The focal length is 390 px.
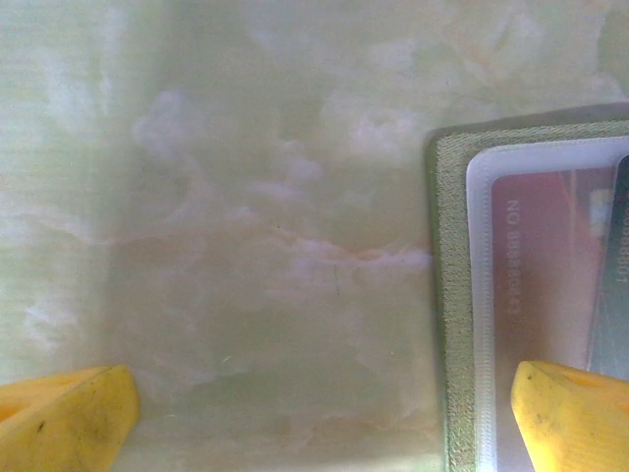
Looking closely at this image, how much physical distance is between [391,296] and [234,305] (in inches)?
1.50

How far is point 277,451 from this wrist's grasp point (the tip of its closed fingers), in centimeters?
2.7

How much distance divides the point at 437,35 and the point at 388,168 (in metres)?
0.033

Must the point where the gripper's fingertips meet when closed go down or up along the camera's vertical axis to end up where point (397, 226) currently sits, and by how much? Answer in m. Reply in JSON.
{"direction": "up", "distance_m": 0.032}

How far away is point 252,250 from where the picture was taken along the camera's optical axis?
3.58 inches

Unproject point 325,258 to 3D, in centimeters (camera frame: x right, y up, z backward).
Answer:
(0.3, -0.5, -9.3)

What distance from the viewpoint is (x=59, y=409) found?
2.79 inches

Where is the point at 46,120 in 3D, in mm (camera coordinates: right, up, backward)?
(-59, 25, -84)

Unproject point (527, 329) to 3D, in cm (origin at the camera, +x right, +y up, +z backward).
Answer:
(5.4, -2.4, -9.7)

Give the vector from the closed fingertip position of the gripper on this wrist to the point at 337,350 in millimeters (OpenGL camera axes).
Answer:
(5, 1, 0)

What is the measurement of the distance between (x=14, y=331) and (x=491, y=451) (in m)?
0.122

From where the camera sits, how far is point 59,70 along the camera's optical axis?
0.083m

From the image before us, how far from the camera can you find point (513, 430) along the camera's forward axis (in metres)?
0.101

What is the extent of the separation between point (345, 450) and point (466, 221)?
6.6cm

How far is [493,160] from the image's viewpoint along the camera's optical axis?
9.2 cm

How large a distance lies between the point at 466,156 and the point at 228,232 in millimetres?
59

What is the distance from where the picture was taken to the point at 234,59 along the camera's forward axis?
0.282 ft

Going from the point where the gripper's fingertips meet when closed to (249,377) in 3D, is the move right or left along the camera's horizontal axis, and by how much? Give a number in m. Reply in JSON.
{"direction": "left", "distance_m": 0.017}

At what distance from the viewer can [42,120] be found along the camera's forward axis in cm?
8.4

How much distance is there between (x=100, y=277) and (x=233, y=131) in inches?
1.80

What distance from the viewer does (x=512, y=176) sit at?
0.302 ft

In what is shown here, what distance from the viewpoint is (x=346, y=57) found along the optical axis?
8.8 centimetres
